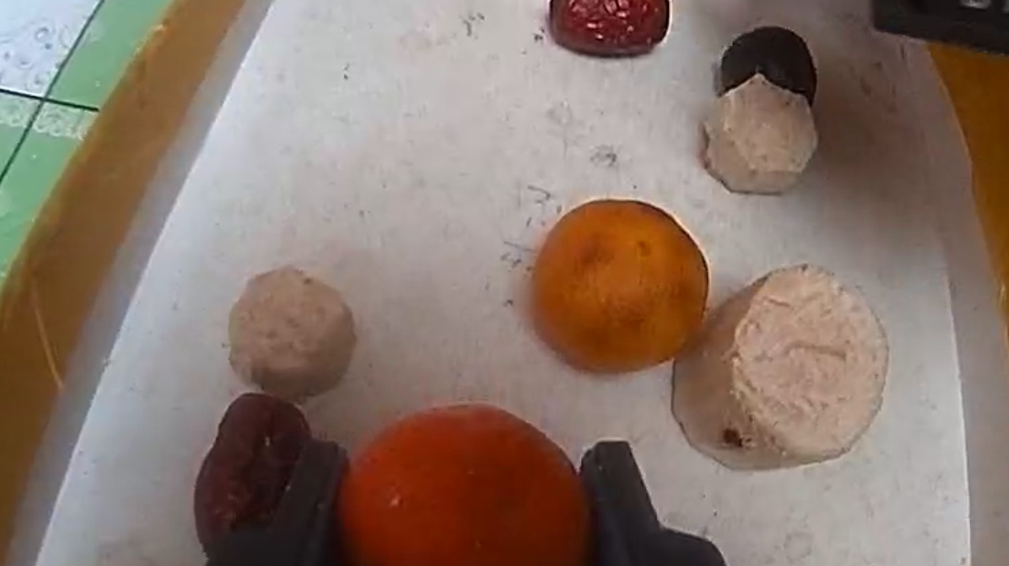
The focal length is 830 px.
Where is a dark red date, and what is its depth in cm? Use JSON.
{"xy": [248, 470], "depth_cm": 12.3}
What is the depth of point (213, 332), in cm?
14.8
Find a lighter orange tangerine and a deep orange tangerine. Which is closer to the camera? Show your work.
Lighter orange tangerine: at (619, 282), depth ≈ 13.9 cm
Deep orange tangerine: at (464, 531), depth ≈ 9.3 cm
Comparison: 9.3 < 13.9
Answer: deep orange tangerine
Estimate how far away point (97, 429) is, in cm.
13.5
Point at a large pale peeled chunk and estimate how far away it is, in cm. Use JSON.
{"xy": [785, 369], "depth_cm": 13.3}
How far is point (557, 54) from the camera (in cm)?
19.9
